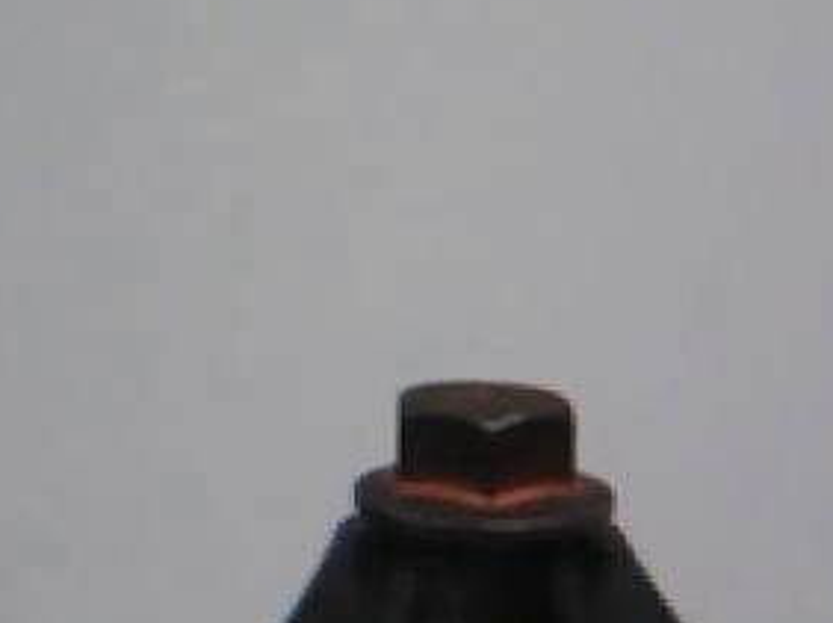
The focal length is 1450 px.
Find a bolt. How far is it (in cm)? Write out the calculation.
Location: (480, 444)
Edge pixels: (400, 442), (574, 442)
Apparent size = 574 − 400 = 174 px
Real size ≈ 1.4 cm
Depth = focal length × real size / apparent size = 1450 × 1.4 / 174 = 11.7 cm
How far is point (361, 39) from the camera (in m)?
0.65
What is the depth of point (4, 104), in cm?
69.6
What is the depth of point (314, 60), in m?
0.66
